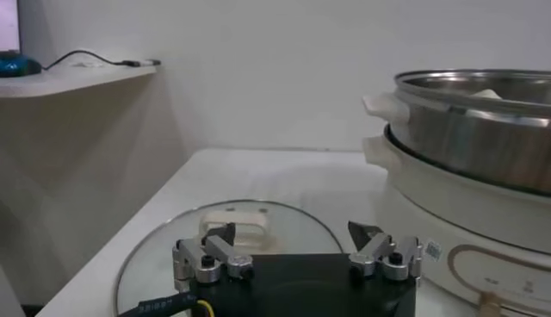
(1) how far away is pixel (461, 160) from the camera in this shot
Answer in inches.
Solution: 10.2 in
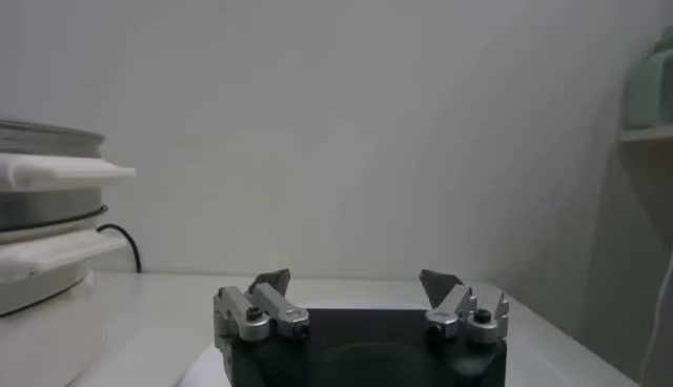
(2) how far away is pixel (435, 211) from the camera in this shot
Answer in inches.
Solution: 24.1 in
